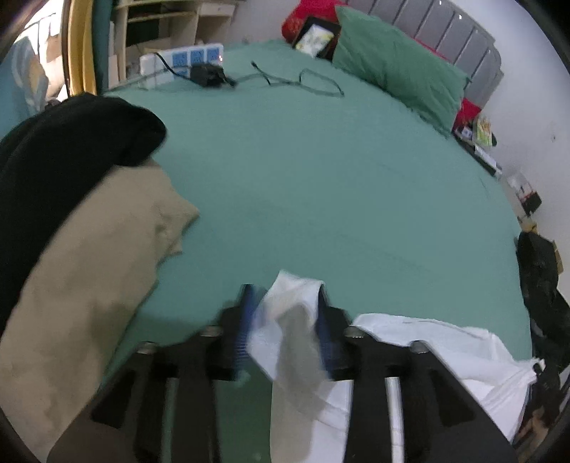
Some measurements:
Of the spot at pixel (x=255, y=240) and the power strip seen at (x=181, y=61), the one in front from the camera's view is the spot at pixel (x=255, y=240).
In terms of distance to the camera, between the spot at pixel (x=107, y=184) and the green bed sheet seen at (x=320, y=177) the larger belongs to the green bed sheet seen at (x=320, y=177).
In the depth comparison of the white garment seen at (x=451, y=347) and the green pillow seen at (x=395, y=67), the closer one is the white garment.
